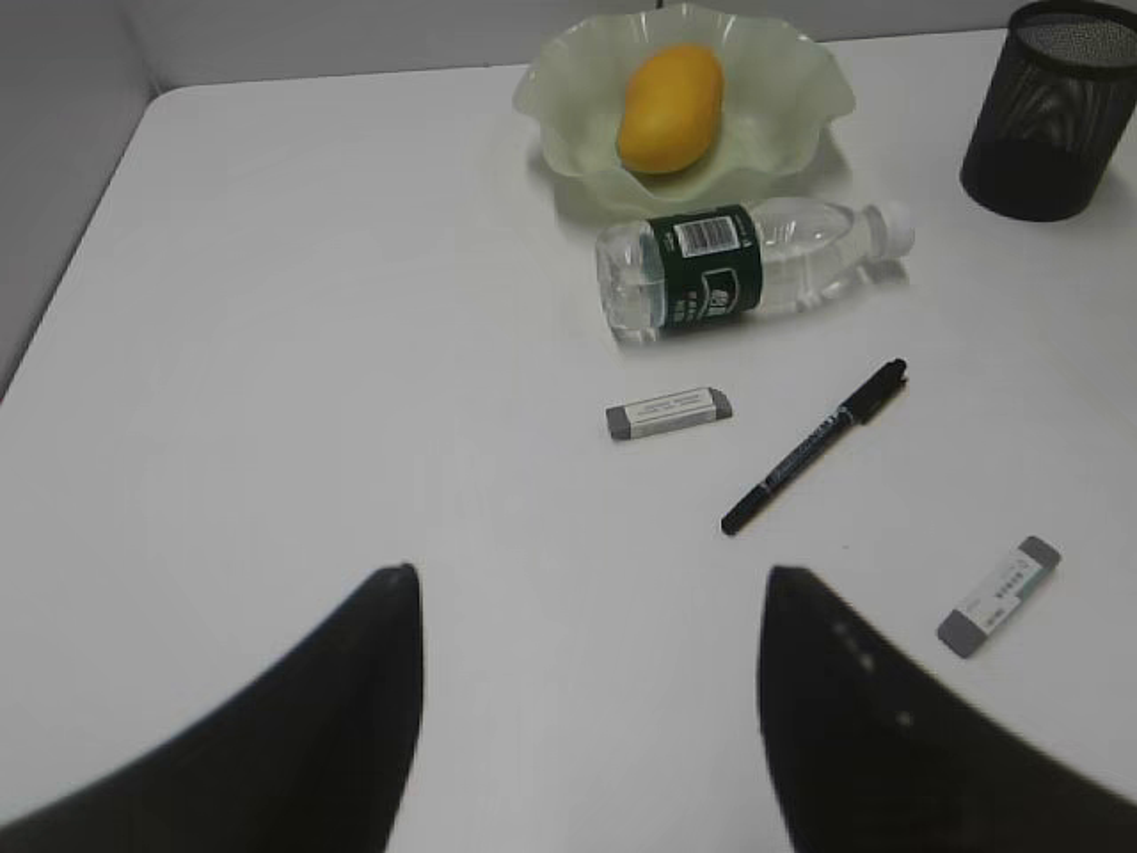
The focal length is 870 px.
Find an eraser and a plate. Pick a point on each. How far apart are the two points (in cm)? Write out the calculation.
Eraser: at (667, 413), depth ≈ 44.1 cm
Plate: at (571, 118), depth ≈ 60.5 cm
Gap across the image ≈ 20.6 cm
Depth gap = 60.5 - 44.1 = 16.4 cm
Total distance = √(gap across the image² + depth gap²) = √(20.6² + 16.4²) = 26.3 cm
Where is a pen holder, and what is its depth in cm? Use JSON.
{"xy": [1052, 111], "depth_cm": 49.1}
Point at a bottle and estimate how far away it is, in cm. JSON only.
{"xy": [747, 267], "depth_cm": 45.8}
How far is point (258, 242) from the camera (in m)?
0.560
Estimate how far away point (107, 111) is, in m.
0.611
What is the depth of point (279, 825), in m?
0.069
